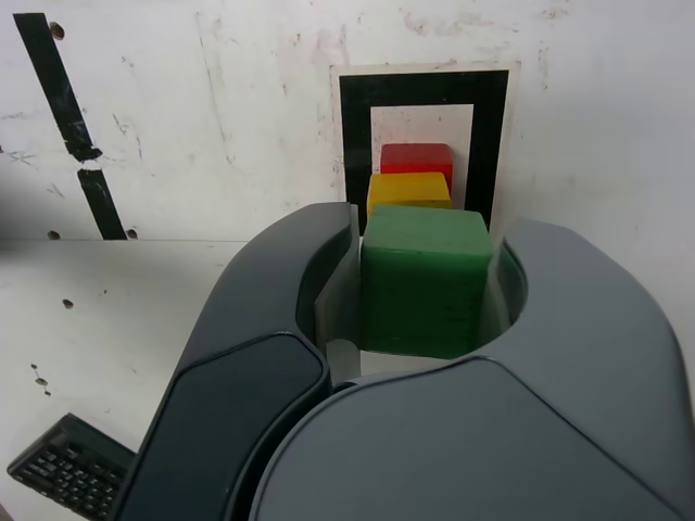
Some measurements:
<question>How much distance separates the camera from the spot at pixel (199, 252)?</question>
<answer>31.9 cm</answer>
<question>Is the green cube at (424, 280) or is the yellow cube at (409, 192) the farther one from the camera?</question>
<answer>the yellow cube</answer>
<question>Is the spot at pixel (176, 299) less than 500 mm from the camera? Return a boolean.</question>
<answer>true</answer>
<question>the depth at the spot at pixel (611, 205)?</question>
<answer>27.1 cm</answer>
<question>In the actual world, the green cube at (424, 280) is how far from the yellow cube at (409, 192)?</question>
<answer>10.5 cm</answer>
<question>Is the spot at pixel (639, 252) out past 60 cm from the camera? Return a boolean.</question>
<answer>false</answer>
